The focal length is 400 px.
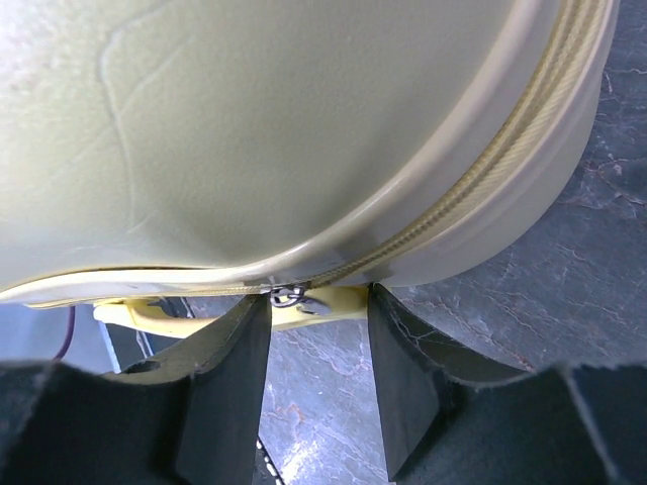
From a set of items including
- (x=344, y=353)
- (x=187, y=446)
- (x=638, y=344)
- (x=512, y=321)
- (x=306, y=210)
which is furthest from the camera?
(x=344, y=353)

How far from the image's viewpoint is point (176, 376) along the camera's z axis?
6.2cm

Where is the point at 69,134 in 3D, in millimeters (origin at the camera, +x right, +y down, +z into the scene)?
(-39, -17, 60)

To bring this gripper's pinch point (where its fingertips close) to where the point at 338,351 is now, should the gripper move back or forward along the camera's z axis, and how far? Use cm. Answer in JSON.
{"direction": "forward", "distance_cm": 9.6}

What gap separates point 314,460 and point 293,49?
248 mm

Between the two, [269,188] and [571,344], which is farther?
[571,344]

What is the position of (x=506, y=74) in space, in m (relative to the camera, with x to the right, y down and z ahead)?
(0.032, -0.029, 0.068)

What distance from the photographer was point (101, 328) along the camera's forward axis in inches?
16.91

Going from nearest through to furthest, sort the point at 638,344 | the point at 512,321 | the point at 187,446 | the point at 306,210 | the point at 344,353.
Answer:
the point at 187,446, the point at 306,210, the point at 638,344, the point at 512,321, the point at 344,353

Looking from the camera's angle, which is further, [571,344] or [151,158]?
[571,344]

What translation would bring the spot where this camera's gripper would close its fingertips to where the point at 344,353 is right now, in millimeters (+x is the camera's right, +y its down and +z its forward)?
(15, 50, 93)

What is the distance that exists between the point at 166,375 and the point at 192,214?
0.031 m

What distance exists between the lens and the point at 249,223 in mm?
83

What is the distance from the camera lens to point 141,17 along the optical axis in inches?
1.93

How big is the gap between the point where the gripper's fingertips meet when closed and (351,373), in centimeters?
10.9

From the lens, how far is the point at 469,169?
82 millimetres

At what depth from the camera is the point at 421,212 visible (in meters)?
0.089

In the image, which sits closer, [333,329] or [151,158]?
[151,158]

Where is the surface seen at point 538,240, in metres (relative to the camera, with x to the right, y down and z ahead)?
(0.102, -0.001, 0.187)

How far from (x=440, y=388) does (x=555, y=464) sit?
2.3 cm

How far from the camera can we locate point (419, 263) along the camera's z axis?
119 mm

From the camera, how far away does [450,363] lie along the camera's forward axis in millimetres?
76

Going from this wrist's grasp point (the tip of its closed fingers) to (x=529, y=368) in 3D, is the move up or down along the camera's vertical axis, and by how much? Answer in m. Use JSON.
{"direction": "down", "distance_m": 0.041}

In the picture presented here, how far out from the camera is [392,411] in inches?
3.86

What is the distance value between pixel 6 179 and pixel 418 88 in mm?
72

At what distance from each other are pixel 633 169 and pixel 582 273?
0.162 ft
